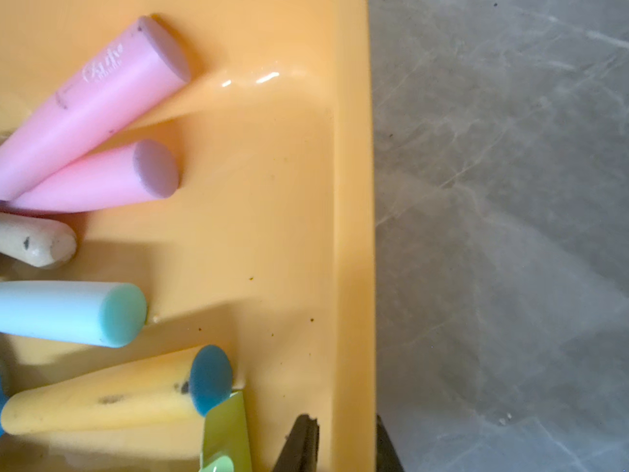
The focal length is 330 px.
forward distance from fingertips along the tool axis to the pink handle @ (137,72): 0.064 m
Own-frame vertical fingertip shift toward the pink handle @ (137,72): up
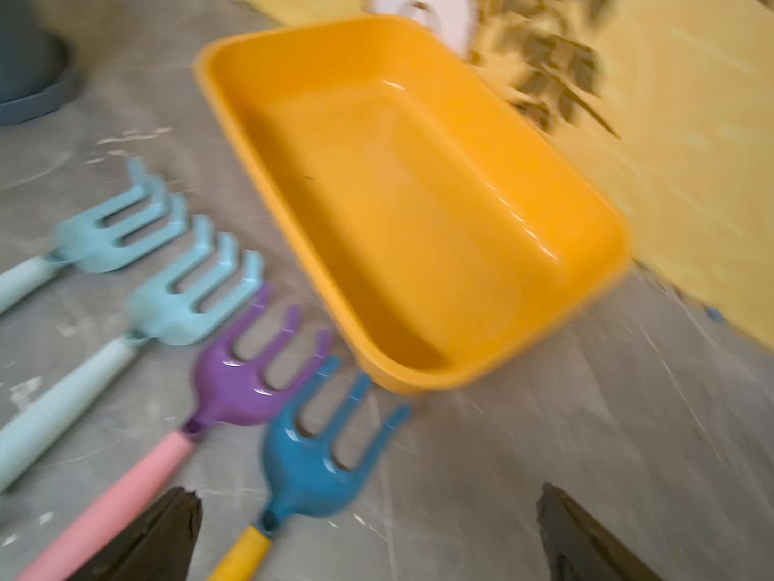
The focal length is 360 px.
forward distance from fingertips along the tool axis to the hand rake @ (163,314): 0.181 m
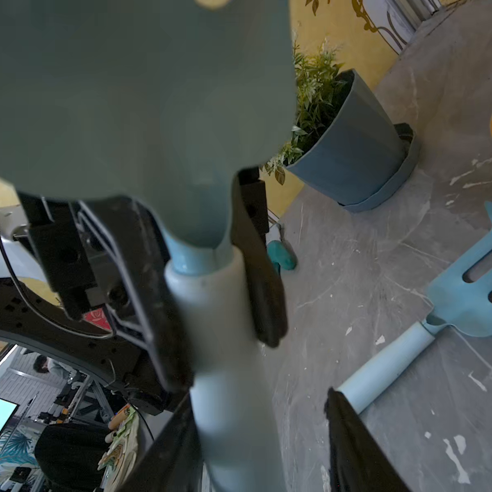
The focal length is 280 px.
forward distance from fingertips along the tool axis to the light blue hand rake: 0.111 m
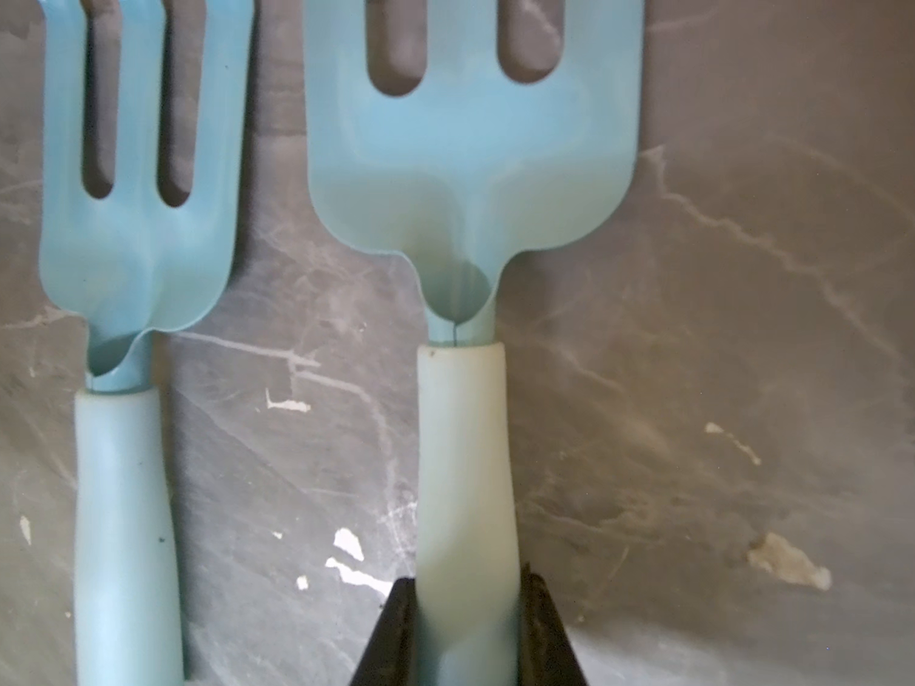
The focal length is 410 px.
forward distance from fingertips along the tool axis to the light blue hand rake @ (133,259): 0.050 m
